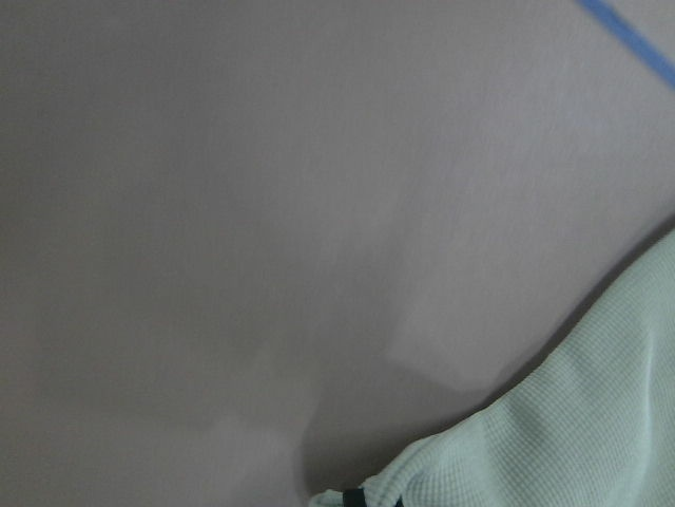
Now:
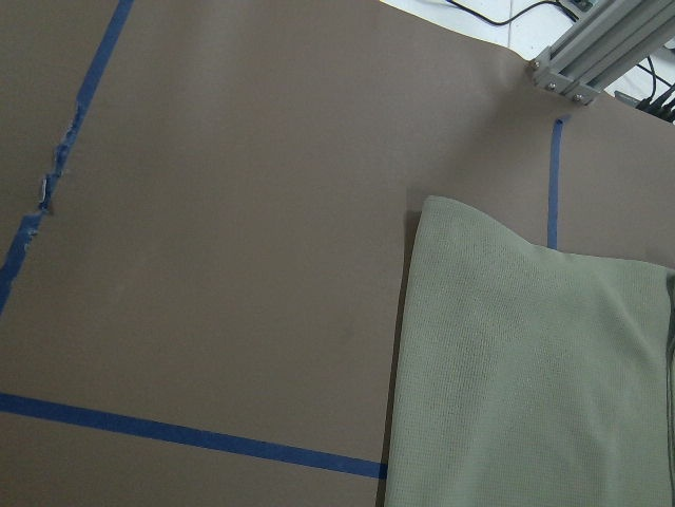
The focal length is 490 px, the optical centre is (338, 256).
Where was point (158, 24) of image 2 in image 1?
out of view
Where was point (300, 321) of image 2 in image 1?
out of view
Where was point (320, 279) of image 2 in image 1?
out of view
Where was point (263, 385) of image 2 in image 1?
out of view
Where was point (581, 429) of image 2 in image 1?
out of view
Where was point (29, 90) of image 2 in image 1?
out of view
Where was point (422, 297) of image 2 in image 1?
out of view
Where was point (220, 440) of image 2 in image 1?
out of view
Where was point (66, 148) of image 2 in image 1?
out of view
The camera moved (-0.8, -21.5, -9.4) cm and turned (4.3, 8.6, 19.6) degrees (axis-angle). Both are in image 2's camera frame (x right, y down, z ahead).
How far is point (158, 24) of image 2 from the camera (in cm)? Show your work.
In image 1: out of view, so can't triangulate
Depth by eye: about 38.3 cm
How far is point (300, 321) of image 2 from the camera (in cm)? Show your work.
In image 1: out of view, so can't triangulate
Depth by eye: about 34.9 cm
